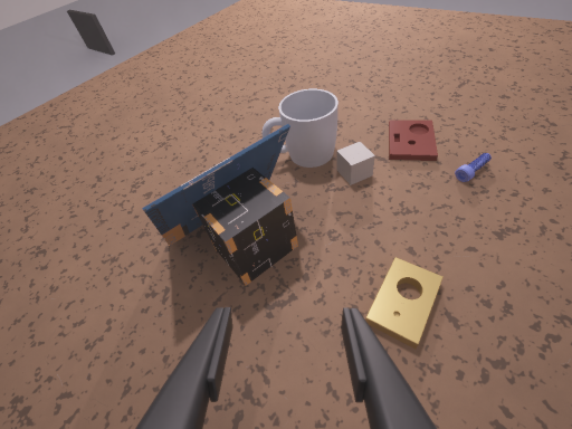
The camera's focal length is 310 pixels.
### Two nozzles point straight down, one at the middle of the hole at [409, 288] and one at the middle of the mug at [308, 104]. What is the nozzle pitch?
9.1 in

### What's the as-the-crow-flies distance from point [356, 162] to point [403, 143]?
3.7 in

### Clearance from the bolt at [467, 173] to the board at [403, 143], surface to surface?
1.2 in

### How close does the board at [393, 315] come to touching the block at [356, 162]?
4.6 in

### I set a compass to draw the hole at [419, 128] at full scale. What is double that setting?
1.0 in

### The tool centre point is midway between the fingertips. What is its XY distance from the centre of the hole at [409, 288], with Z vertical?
5.0 in

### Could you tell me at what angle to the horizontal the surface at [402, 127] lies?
0°

